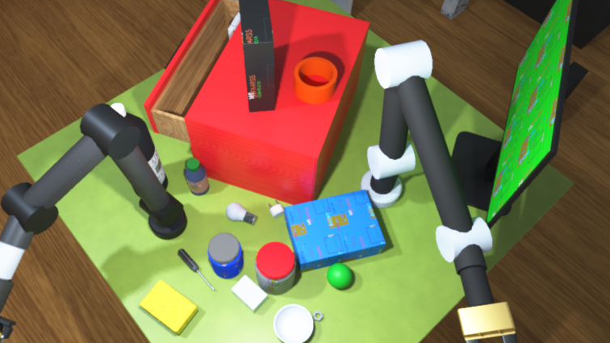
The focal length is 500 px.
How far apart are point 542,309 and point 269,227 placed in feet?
4.172

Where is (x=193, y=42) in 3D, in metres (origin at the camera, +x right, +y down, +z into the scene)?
(-0.277, -0.320, 1.232)

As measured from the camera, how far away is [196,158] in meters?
1.216

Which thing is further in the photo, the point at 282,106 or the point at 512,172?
the point at 282,106

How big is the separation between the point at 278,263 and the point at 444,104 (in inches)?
27.72

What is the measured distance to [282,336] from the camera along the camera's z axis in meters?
1.072

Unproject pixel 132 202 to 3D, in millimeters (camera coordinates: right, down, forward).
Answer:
(-431, 79, 1236)

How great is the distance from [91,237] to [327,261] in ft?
1.860

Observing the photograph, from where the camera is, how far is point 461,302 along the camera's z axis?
1.926 metres

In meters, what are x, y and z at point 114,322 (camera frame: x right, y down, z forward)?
(-0.707, 0.559, 1.825)

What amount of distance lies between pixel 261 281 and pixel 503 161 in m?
0.590

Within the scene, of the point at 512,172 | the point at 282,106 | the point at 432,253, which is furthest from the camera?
the point at 432,253

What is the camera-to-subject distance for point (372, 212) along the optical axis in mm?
1182

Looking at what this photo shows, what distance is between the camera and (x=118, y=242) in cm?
118.1

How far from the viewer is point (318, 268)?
1.167m

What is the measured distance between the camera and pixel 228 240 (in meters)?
1.083

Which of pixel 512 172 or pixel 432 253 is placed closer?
pixel 512 172

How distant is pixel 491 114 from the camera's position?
7.858ft

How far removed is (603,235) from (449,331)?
2.617 ft

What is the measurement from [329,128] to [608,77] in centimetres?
208.4

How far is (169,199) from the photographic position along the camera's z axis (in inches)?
43.52

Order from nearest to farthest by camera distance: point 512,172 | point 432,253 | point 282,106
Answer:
1. point 512,172
2. point 282,106
3. point 432,253
